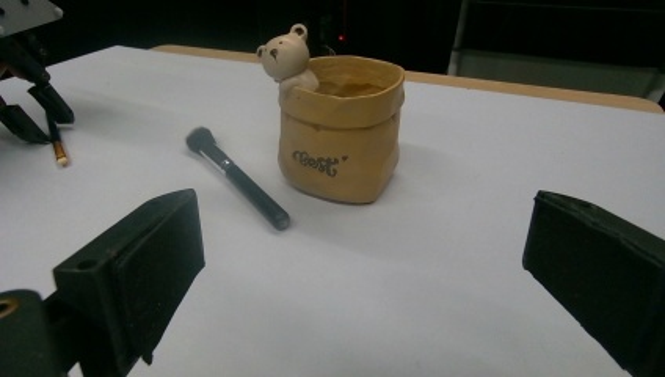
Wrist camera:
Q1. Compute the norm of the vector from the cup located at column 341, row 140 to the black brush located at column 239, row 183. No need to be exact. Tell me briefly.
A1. Close to 9 cm.

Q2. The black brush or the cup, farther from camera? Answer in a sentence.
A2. The more distant is the black brush.

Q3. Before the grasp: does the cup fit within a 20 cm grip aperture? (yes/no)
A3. Yes

